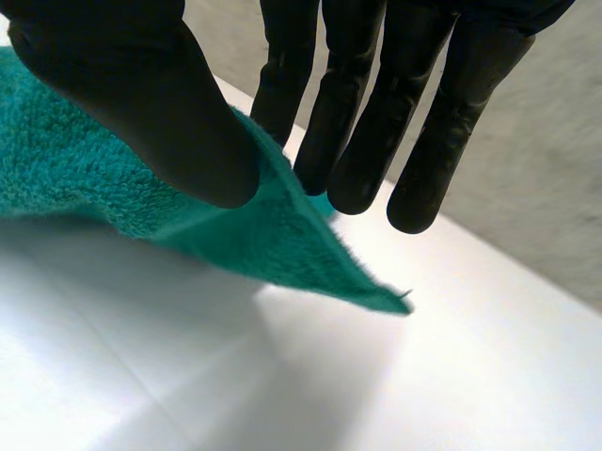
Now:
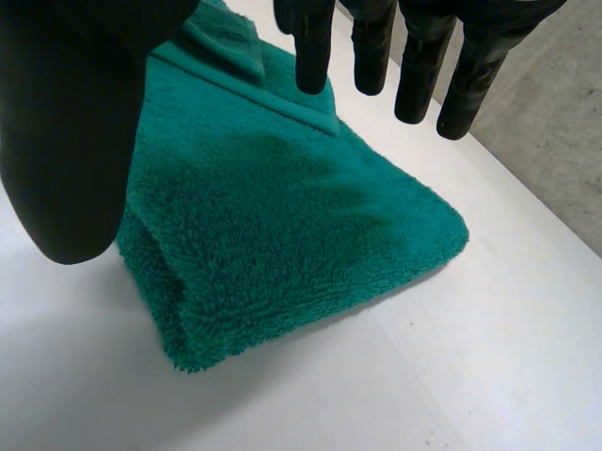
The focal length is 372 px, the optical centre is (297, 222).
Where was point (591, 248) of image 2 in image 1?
[460, 225]
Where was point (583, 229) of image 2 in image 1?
[449, 210]
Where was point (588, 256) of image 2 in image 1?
[455, 234]
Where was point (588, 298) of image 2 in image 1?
[450, 275]
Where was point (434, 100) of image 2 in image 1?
[295, 125]
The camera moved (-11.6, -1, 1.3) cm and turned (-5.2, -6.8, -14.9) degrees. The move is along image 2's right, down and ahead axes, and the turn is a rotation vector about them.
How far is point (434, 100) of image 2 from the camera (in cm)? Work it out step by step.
In image 1: (295, 125)
Lens distortion: small
Corrected for the turn = (295, 125) rotated by (5.2, 6.8, 14.9) degrees = (370, 96)
Parallax in x = 370 - 434 = -64 px
Pixels from centre = 370 - 297 = 73 px
Depth = (focal length · move right - pixels from centre · move ahead) / parallax = (372 · (-11.6) - 73 · 1.3) / (-64) = (-4315.2 - 94.9) / (-64) = -4410.1 / (-64) = 68.9 cm
